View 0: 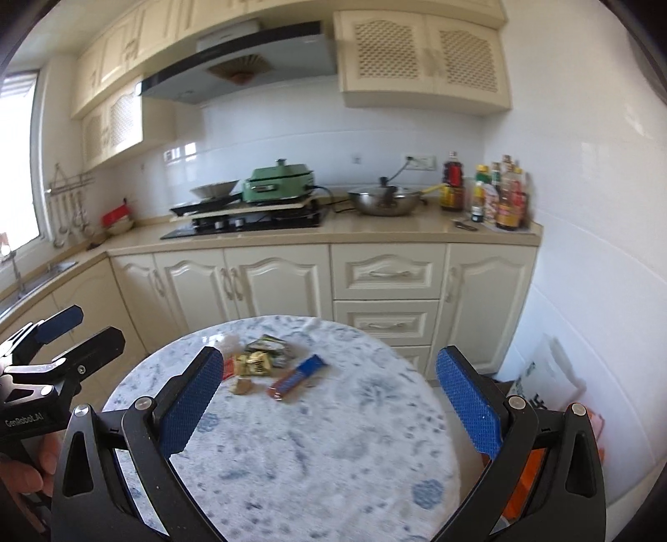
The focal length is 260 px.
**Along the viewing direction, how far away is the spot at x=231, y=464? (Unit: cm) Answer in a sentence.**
It's about 24.0 cm away.

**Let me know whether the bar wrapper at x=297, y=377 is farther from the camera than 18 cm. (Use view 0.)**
Yes.

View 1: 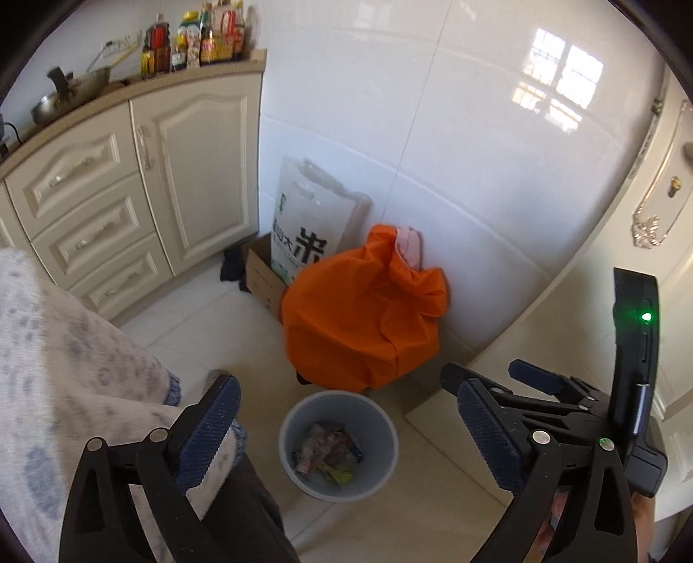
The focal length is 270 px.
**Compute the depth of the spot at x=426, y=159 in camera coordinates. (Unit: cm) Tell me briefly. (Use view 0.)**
Estimated at 116.2 cm.

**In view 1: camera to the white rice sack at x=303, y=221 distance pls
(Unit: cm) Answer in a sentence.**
Its depth is about 63.0 cm.

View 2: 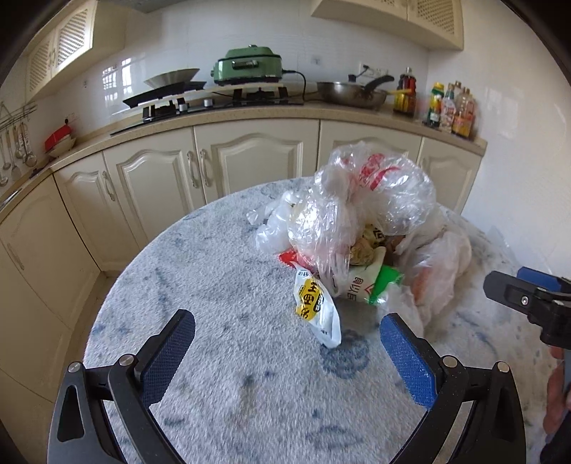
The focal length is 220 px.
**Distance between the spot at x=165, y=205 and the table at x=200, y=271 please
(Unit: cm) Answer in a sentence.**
It comes to 71.2 cm.

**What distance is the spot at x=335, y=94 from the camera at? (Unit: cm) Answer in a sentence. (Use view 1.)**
I'd estimate 48.3 cm.

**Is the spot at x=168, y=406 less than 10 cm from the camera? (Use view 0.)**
Yes.

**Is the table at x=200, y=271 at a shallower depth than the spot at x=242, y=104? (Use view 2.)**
Yes.

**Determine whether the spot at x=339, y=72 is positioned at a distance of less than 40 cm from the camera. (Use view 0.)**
No.

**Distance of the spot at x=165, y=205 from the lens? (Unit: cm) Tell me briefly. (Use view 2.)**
Depth: 78.0 cm.

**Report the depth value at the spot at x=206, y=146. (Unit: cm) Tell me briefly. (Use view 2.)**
64.6 cm, roughly.

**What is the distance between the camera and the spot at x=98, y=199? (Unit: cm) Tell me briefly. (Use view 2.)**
Maybe 69.7 cm.

